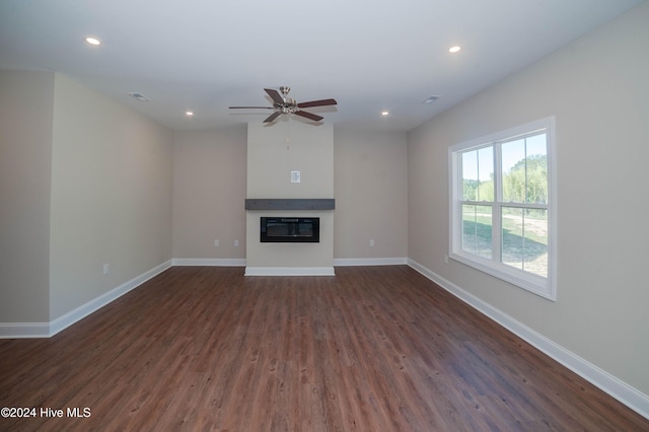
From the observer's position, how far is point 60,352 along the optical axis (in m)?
2.39

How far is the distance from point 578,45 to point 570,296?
2.12 m

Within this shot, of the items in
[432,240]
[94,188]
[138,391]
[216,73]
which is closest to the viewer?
[138,391]

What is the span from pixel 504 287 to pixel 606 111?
6.15 ft

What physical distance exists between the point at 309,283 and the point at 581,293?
10.9 feet

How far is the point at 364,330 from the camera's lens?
2.83 meters

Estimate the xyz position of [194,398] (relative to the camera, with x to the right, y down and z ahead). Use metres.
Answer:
(-0.93, 1.30, 1.84)

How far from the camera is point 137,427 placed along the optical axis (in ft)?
5.25

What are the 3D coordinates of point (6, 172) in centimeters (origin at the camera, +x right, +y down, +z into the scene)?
(-327, -44, 265)

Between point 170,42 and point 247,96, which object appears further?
point 247,96

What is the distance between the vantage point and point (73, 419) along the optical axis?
166 cm

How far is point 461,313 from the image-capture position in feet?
10.6

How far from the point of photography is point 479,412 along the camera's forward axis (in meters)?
1.74

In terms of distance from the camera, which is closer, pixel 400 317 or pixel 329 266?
pixel 400 317

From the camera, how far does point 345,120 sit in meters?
4.57

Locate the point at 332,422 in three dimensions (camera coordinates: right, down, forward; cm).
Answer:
(5, 132, 165)

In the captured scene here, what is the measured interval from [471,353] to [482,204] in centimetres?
193

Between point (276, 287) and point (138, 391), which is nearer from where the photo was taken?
point (138, 391)

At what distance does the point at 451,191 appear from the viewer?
157 inches

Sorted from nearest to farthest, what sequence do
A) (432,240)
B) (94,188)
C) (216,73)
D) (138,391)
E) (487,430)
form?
(487,430) < (138,391) < (216,73) < (94,188) < (432,240)

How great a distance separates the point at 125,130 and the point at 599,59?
17.8ft

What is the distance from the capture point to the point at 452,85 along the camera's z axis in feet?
10.2

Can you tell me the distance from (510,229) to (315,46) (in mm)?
2878
